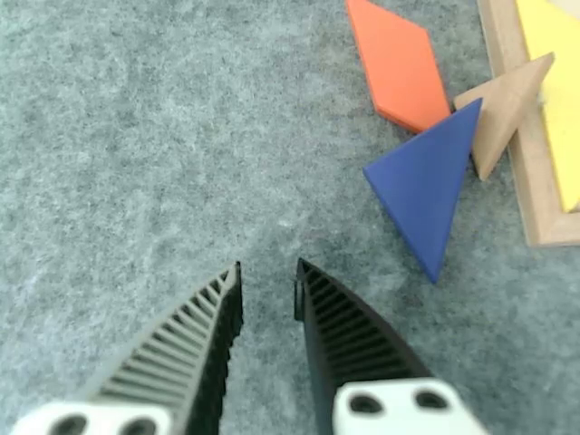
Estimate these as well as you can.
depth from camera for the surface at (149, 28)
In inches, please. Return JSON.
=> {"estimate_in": 6.9}
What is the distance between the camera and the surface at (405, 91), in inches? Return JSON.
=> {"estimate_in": 6.1}
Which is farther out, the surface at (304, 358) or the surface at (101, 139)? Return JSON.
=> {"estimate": "surface at (101, 139)"}
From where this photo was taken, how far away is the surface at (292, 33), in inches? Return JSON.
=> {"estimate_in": 6.8}
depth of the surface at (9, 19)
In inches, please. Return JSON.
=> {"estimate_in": 7.0}
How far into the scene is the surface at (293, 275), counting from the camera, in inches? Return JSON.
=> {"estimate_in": 5.9}
